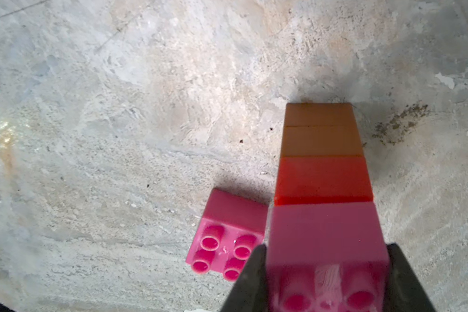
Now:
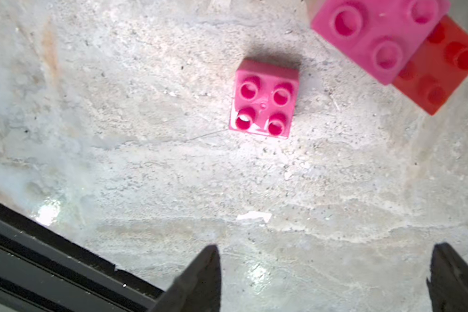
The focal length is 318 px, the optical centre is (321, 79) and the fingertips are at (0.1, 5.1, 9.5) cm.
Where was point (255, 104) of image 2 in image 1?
[215, 249]
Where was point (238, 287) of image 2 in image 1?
out of view
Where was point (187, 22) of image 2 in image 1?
[159, 148]
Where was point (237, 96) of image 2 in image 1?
[198, 240]
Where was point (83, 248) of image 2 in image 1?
out of view
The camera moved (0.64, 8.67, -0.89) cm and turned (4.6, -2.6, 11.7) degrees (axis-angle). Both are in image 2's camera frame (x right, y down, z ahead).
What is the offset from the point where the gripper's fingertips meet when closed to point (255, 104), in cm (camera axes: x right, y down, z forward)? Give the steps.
Same point in image 1: (215, 249)
Lens distortion: small
Corrected for the turn = (215, 249) rotated by (-4.6, 2.6, -11.7) degrees = (266, 299)
Disparity in y = 299 − 104 = 195 px
Pixels from centre = 299 − 79 = 220 px
Depth = (focal length × move down − pixels from centre × move ahead) / disparity = (318 × 8.67 − 220 × (-0.89)) / 195 = (2757.06 − (-195.8)) / 195 = 2952.86 / 195 = 15.1 cm
Right of the camera = (x − centre x) × depth / focal length = (255 − 321) × 15.1 / 318 = -3.1 cm
Down from the camera = (y − centre y) × depth / focal length = (104 − 79) × 15.1 / 318 = 1.2 cm
From the fingertips = (right, down, depth) − fingertips = (-3.1, 1.2, 15.1) − (0.1, 5.1, 9.5) = (-3.2, -3.9, 5.6) cm
Would the fingertips close on that exact spot? no
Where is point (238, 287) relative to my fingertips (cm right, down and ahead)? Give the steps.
Same point in image 1: out of view, so can't triangulate
Depth ≈ 22.1 cm
Right of the camera ≈ -5.8 cm
Down from the camera ≈ 13.5 cm
From the fingertips = (right, down, depth) − fingertips = (-5.8, 13.5, 22.1) − (0.1, 5.1, 9.5) = (-5.9, 8.4, 12.6) cm
Would the fingertips close on that exact spot? no
